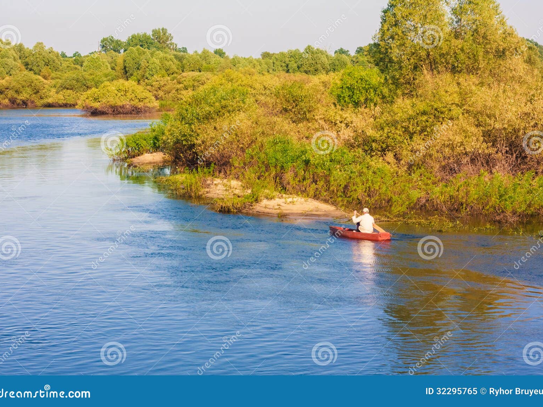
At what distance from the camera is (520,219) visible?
3427cm

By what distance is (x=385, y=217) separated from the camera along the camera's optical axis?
35.1m

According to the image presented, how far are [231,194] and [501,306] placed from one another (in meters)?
20.4

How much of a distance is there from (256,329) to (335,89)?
134ft

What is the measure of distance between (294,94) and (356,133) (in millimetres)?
10477

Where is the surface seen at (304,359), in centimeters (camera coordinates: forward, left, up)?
(1773, -93, -438)

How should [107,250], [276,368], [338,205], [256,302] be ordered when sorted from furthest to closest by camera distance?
[338,205], [107,250], [256,302], [276,368]

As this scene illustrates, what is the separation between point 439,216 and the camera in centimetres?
3518

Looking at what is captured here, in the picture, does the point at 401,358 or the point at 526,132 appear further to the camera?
the point at 526,132

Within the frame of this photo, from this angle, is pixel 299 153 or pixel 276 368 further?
pixel 299 153

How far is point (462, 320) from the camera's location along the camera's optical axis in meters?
20.7

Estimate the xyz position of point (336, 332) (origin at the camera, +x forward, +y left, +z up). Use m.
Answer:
(19.59, -2.00, -4.01)

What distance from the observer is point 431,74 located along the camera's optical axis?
51427 millimetres

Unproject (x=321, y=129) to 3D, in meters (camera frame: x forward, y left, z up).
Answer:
(44.37, -3.53, 5.15)

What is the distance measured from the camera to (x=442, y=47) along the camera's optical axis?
166 ft

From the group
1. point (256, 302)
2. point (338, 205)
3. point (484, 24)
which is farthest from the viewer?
point (484, 24)

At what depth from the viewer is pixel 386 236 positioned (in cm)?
3040

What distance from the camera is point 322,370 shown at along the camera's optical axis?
1712 centimetres

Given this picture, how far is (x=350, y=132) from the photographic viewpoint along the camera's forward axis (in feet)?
136

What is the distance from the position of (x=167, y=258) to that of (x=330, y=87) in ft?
127

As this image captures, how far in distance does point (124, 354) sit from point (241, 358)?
10.9 feet

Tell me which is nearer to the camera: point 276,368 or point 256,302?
point 276,368

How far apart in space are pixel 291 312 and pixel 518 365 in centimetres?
728
